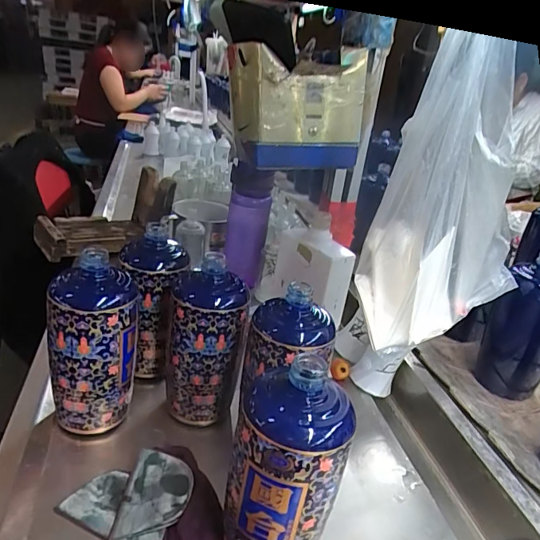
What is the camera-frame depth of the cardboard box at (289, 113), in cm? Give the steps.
Opposite edges: (230, 106), (363, 106)
Actual size parallel to the image plane ≈ 16.9 cm
Size in the image = 363 - 230 = 133 px
Focal length ≈ 450 px
Depth = focal length * actual size / size in the image = 450 * 16.9 / 133 = 57.2 cm
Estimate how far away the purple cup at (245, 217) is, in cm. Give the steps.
Opposite edges: (261, 170), (249, 289)
Actual size parallel to the image plane ≈ 21.3 cm
Size in the image = sqrt((261 - 249)^2 + (289 - 170)^2) = 120 px
Depth = focal length * actual size / size in the image = 450 * 21.3 / 120 = 79.9 cm
